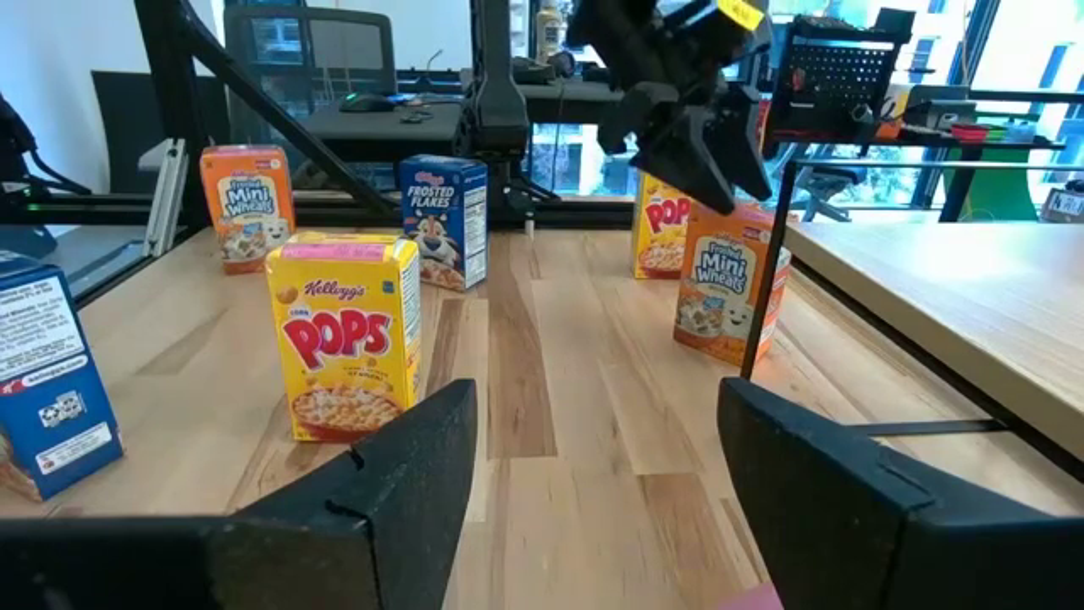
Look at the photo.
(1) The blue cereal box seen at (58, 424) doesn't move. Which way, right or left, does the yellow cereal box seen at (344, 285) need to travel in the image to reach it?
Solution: Left.
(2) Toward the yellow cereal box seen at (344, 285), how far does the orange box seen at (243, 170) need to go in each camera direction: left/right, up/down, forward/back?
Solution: Right: 18.9 cm, down: 12.1 cm, back: 23.4 cm.
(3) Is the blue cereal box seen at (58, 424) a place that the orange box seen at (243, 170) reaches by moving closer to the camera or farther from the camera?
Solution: Closer.
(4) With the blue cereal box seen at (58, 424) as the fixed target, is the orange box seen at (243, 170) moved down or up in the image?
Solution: Down.
